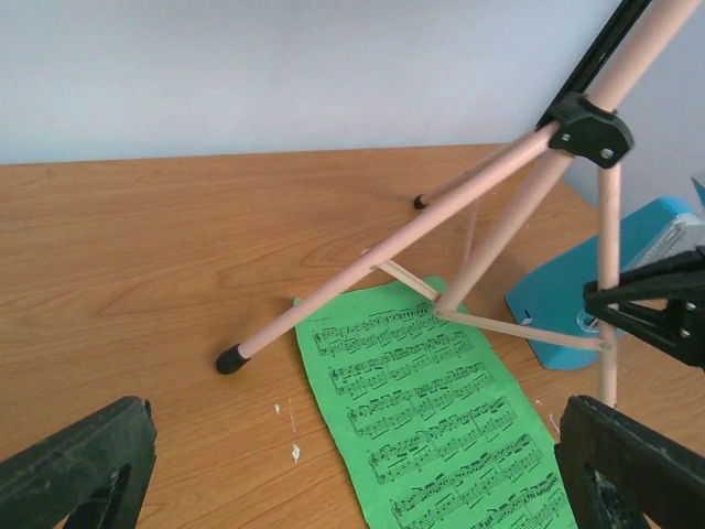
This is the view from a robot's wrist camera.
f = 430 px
[request] Answer right or left: which side of the stand at (584, 127) is the gripper on in the image?
[reply] left
[request] The spot occupied by the stand at (584, 127) is where the leg at (534, 142) needs to end up; what move in the camera's left/right, up/down and forward/back directions gets it there? [cm]
[reply] right 2.9 cm; up 0.8 cm; back 0.7 cm
